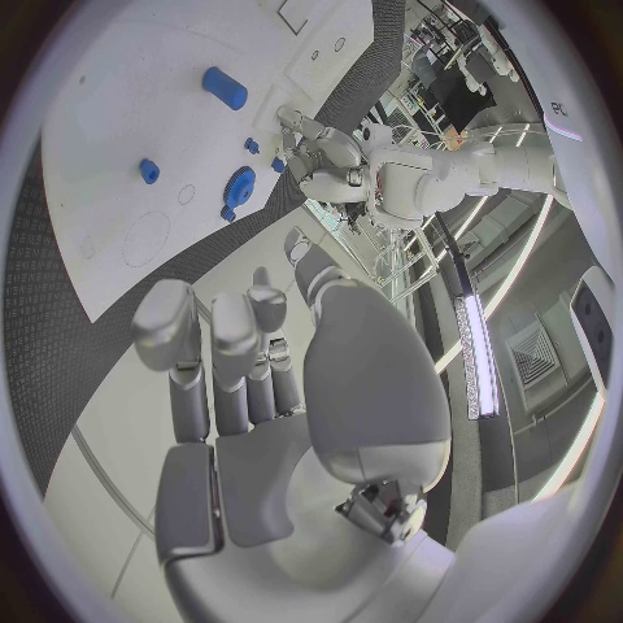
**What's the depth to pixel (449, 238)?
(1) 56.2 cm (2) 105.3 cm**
(1) 56.2 cm

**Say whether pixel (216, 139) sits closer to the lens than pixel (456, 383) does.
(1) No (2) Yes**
(2) Yes

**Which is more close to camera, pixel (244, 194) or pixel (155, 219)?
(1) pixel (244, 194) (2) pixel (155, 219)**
(2) pixel (155, 219)

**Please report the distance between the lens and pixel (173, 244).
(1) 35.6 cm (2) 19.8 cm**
(2) 19.8 cm

